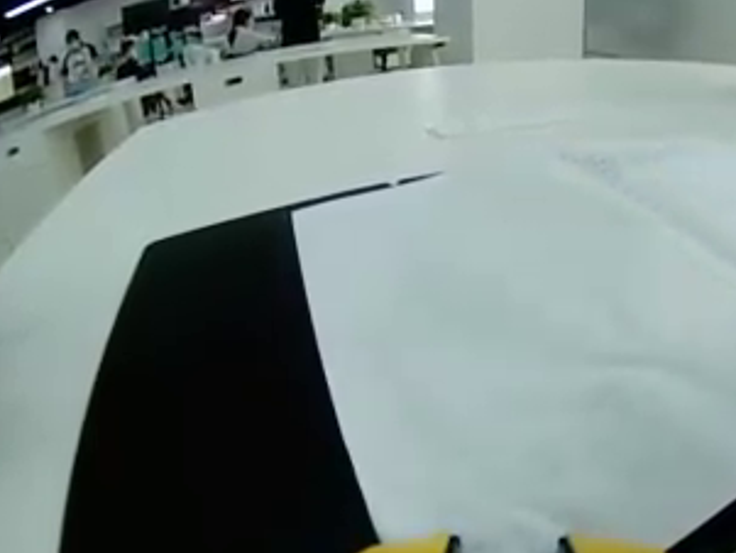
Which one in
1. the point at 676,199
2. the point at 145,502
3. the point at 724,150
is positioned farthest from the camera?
the point at 724,150

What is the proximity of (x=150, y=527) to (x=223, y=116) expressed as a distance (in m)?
0.785

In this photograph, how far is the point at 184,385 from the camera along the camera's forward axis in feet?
0.659

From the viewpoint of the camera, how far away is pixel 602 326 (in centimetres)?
17.8

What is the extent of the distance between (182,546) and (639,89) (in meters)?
0.794

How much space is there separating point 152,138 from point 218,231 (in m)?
0.564

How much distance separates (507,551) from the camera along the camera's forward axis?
11.1 centimetres

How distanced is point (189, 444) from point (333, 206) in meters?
0.204

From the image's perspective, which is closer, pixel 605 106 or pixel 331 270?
pixel 331 270

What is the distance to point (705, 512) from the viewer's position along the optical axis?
10.3 cm

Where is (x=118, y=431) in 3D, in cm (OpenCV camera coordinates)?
(-10.3, 5.8, 18.3)

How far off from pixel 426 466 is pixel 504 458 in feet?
0.075

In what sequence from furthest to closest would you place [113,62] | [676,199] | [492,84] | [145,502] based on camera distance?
[113,62]
[492,84]
[676,199]
[145,502]

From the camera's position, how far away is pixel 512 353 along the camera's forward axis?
17.7cm

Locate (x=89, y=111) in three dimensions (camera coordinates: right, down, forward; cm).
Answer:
(-138.8, -77.1, 212.6)

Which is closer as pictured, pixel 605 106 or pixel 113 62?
pixel 605 106

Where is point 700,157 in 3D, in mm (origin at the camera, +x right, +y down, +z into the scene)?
(247, -96, 325)

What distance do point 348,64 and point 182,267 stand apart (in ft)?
15.778

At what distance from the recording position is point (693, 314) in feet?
0.555

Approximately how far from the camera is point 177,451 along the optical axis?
0.553ft

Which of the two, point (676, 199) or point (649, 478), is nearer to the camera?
point (649, 478)

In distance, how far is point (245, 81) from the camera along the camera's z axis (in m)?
2.161

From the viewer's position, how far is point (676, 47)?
8.353ft
